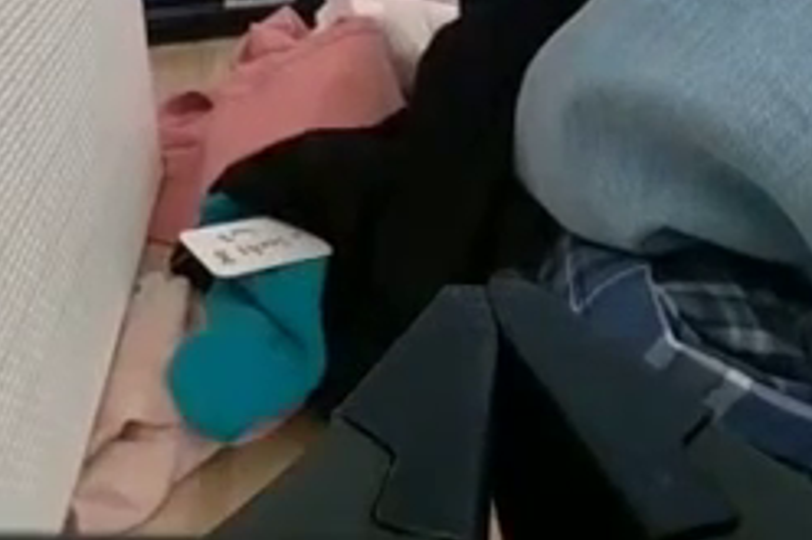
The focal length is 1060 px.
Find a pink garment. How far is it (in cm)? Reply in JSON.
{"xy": [309, 80], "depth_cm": 49.5}
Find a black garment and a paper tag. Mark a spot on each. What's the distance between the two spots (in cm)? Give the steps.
Black garment: pixel (404, 191), depth ≈ 40.9 cm
Paper tag: pixel (250, 243), depth ≈ 41.8 cm
Offset across the image ≈ 6.4 cm
Depth offset = 41.8 − 40.9 = 0.9 cm
Straight-line distance = √(offset across the image² + depth offset²) = √(6.4² + 0.9²) = 6.5 cm
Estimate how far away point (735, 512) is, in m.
0.060
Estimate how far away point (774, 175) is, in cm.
27.8
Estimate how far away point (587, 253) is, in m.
0.333
